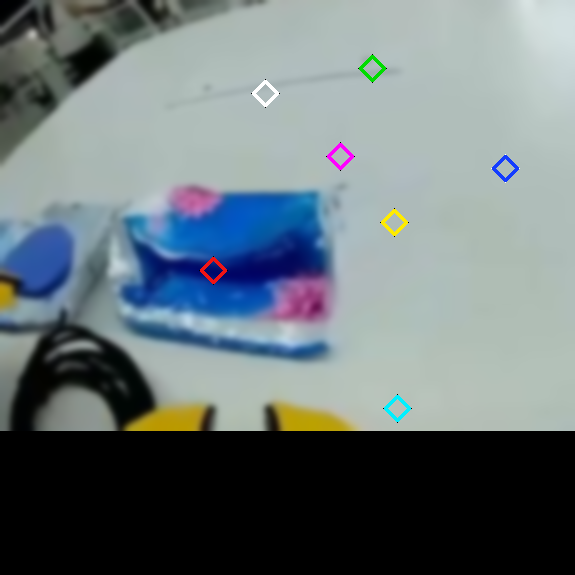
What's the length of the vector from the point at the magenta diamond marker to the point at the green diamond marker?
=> About 16.6 centimetres apart.
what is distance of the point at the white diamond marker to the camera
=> About 36.2 centimetres from the camera.
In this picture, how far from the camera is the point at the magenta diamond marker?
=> Its depth is about 25.4 centimetres.
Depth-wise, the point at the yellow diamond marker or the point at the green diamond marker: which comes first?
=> The nearer one is the point at the yellow diamond marker.
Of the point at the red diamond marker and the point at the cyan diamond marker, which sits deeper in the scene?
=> The point at the red diamond marker is further.
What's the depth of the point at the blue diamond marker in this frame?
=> Close to 20.7 centimetres.
